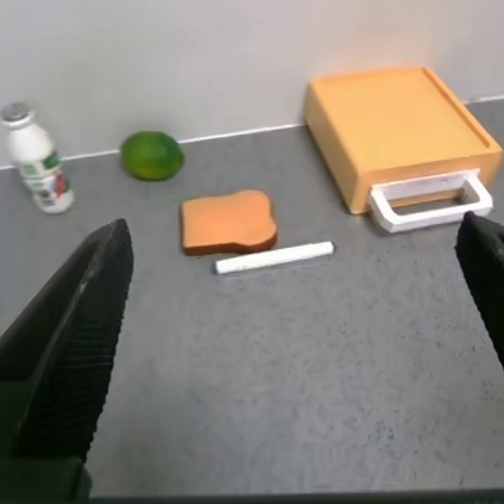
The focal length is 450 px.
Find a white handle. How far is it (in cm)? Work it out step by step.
Location: (396, 223)
Opposite edges: (373, 210), (487, 192)
Apparent size = sqrt((487 - 373)**2 + (210 - 192)**2) = 115 px
Real size ~ 14.9 cm
Distance = focal length * real size / apparent size = 450 * 14.9 / 115 = 58.3 cm
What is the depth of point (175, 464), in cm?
41.0
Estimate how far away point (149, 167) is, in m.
0.608
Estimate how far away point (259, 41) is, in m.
0.601
